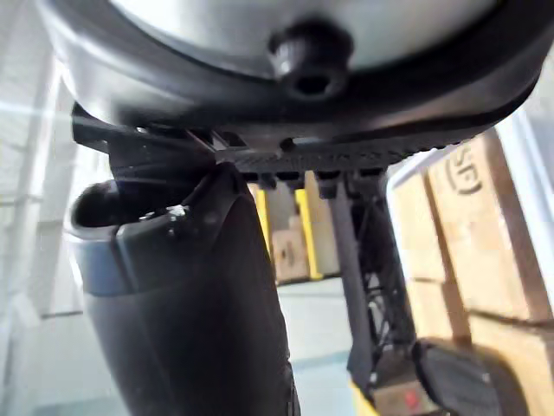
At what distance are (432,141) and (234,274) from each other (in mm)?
64

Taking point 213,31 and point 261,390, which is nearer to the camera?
point 213,31

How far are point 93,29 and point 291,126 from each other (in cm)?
4.2

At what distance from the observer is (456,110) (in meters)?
0.060

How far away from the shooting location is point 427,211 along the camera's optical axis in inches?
21.92

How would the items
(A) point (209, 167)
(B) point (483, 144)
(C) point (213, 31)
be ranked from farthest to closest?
(B) point (483, 144), (A) point (209, 167), (C) point (213, 31)

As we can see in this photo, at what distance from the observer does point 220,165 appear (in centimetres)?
7.3

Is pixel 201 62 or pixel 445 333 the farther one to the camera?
pixel 445 333

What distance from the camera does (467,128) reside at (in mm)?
67

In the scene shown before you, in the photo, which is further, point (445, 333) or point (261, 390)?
point (445, 333)

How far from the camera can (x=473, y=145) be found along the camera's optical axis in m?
0.418

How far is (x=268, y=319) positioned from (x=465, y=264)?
0.516m

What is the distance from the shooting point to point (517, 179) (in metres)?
0.356

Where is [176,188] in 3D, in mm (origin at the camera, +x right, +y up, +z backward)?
(-28, 6, -68)

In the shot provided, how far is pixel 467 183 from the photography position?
447 millimetres

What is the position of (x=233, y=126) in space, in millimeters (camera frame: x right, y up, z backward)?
(-12, 20, -61)

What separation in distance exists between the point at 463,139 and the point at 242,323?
3.09 inches

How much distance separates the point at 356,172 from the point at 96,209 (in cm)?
8.1

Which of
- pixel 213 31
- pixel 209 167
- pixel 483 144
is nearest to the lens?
pixel 213 31

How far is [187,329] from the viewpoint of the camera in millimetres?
55

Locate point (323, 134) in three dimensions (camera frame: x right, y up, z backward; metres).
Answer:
(0.010, 0.019, -0.064)

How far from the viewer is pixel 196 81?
2.11 inches

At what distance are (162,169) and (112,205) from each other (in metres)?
0.015
